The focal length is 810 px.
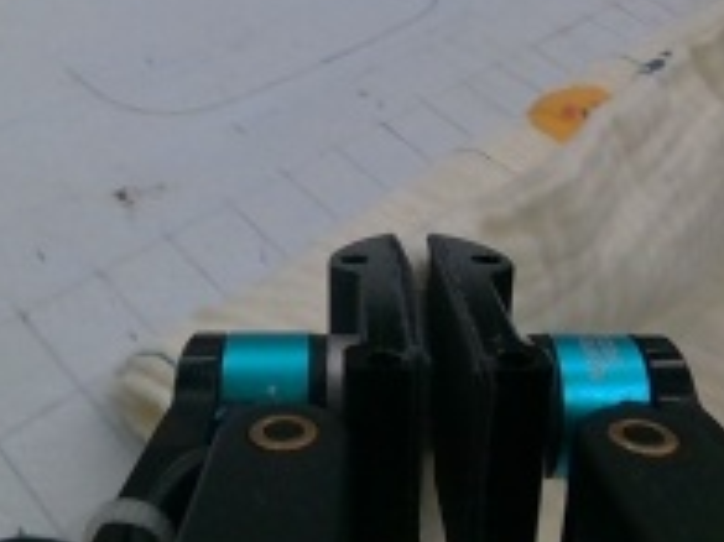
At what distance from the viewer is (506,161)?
242 millimetres

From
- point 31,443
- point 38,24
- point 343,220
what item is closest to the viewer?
point 31,443

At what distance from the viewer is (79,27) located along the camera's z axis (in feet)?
0.802

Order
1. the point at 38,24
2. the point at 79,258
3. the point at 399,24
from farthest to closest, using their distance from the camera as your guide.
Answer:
the point at 399,24 → the point at 38,24 → the point at 79,258

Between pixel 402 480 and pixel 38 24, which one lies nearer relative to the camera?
pixel 402 480

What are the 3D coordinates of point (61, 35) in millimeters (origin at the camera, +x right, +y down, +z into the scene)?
(-91, -71, 240)

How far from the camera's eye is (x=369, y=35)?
0.273 metres

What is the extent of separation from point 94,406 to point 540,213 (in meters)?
0.098

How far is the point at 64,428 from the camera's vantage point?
6.21 inches

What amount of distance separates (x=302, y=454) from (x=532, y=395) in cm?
2.4

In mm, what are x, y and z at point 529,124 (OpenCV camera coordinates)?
(53, -46, 256)

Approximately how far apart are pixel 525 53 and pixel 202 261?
0.496ft

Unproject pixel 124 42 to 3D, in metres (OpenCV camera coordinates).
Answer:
(-0.073, -0.070, 0.243)

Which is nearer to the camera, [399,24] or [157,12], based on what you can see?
[157,12]

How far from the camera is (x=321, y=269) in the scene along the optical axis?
0.198 m

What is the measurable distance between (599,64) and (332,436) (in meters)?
0.252

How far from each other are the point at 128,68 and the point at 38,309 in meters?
0.092

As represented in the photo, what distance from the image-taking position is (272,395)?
0.265ft

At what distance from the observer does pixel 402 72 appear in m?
0.261

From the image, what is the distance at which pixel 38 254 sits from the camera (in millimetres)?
184

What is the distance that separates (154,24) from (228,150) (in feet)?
0.205

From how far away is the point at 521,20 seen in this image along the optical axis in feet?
0.982

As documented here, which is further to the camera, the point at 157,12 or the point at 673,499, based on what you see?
the point at 157,12
